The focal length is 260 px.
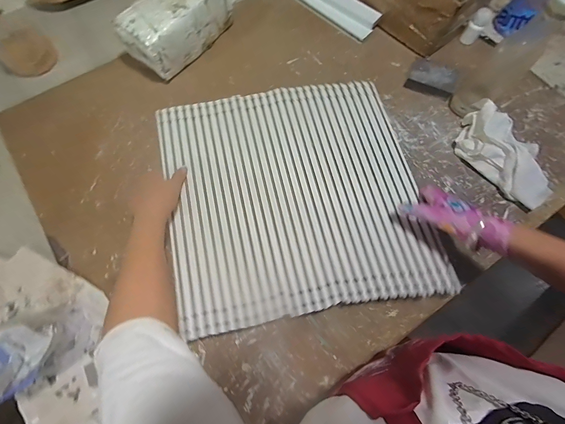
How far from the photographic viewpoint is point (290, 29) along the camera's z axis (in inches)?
25.50

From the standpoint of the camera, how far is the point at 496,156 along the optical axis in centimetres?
49.3

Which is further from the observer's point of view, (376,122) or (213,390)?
(376,122)

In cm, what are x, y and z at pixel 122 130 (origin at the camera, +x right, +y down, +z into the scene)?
(-33.8, -17.2, 55.4)

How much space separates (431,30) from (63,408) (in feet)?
3.206

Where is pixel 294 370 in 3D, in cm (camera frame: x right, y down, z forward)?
(1.9, 25.7, 42.6)

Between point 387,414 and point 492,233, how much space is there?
0.906ft

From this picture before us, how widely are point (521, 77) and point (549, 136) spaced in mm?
150

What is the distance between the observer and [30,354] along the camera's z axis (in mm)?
349

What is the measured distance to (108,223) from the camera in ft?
1.626

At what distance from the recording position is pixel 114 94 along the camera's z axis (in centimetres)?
56.8

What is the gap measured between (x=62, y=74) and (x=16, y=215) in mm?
357

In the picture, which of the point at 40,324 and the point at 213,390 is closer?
the point at 213,390

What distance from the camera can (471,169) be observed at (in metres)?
0.526

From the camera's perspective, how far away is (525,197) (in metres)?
0.491

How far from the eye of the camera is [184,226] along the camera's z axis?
0.449 m

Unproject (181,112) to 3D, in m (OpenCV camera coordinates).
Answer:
(-0.200, -0.199, 0.522)

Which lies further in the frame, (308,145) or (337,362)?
(308,145)

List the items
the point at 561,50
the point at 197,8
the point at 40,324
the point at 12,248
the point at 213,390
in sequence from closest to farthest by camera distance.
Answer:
the point at 213,390
the point at 40,324
the point at 12,248
the point at 197,8
the point at 561,50

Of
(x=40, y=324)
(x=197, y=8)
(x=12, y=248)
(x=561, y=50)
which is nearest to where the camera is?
(x=40, y=324)

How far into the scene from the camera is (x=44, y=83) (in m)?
0.613

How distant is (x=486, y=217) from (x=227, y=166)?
41.4 centimetres

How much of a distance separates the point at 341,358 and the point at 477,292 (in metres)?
1.034
